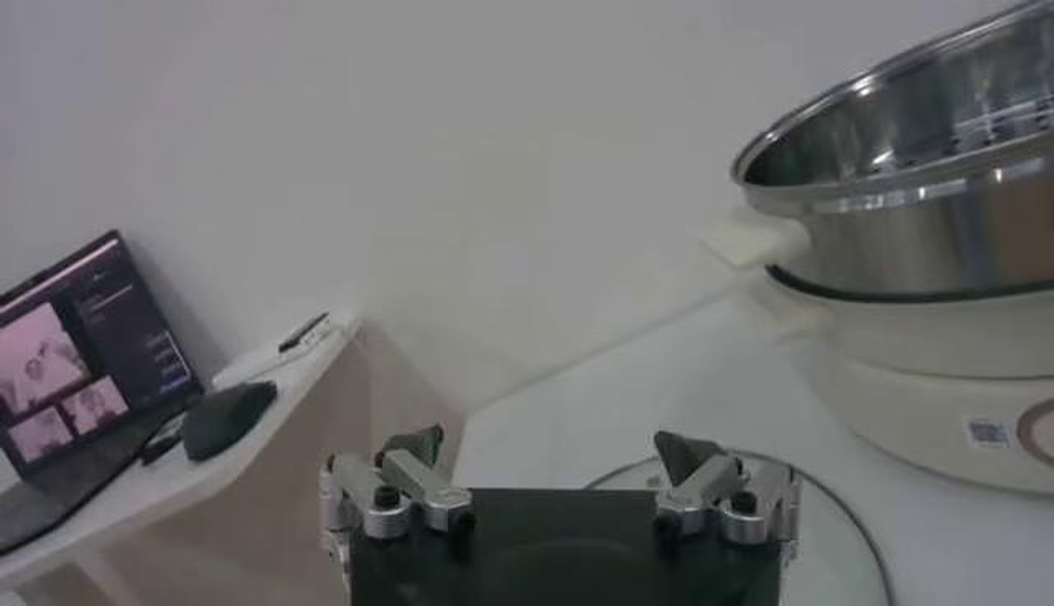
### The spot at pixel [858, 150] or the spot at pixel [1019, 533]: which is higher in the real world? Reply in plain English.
The spot at pixel [858, 150] is higher.

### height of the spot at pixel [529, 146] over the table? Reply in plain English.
Its height is 283 millimeters.

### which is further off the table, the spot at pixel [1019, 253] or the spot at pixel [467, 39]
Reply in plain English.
The spot at pixel [467, 39] is higher.

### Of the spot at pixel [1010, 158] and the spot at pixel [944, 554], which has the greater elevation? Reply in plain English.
The spot at pixel [1010, 158] is higher.

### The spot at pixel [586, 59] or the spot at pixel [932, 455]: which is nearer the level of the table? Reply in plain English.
The spot at pixel [932, 455] is lower.

